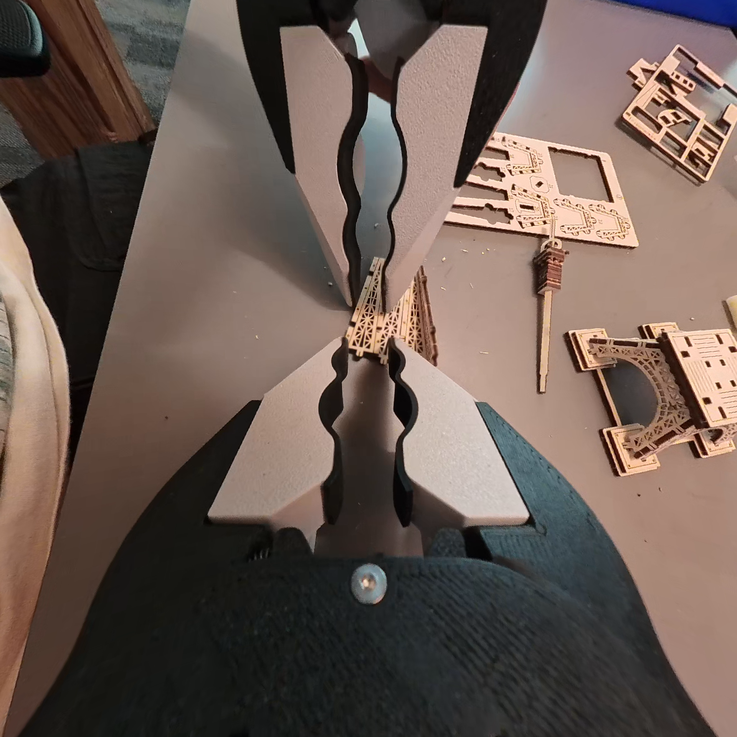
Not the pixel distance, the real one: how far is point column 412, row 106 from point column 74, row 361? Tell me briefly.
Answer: Approximately 0.212 m.
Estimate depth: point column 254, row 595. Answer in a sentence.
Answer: It's about 0.048 m away.
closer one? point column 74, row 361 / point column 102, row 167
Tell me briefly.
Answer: Point column 74, row 361.
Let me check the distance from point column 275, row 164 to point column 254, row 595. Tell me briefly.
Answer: Estimated: 0.215 m.
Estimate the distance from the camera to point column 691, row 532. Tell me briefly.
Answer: 0.165 m or so.
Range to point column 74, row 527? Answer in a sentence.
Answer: Point column 74, row 527 sits about 0.118 m away.
